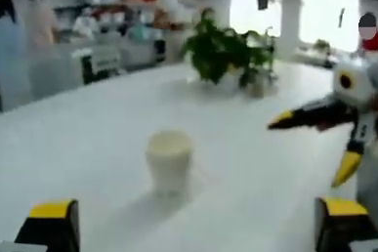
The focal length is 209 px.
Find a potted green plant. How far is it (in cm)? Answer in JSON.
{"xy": [229, 53], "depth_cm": 76.1}
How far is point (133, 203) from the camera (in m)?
0.327
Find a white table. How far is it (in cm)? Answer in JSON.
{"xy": [53, 155], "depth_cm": 43.6}
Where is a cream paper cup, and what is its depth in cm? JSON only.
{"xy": [170, 161], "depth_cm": 29.2}
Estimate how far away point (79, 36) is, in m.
4.159
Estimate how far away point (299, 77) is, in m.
1.224
